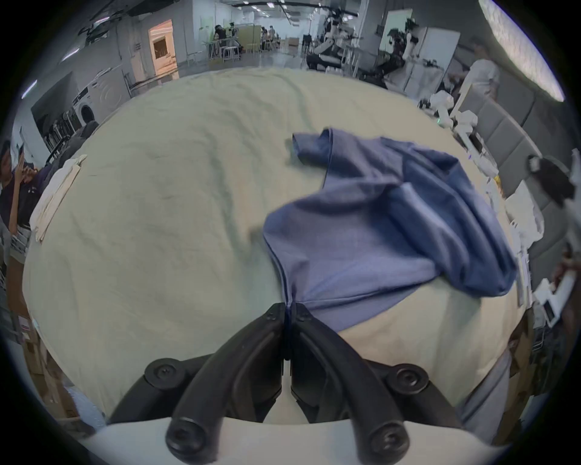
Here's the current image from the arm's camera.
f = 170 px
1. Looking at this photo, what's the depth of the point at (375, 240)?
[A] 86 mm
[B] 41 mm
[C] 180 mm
[C]
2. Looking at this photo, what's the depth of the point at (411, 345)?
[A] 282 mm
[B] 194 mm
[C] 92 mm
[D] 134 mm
[D]
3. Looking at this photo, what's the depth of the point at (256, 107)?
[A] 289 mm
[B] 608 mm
[A]
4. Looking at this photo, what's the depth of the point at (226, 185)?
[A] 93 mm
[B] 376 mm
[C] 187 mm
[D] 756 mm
[C]
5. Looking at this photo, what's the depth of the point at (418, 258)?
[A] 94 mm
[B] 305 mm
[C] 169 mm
[C]
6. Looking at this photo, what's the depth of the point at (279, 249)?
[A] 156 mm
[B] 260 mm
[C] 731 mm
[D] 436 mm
[A]
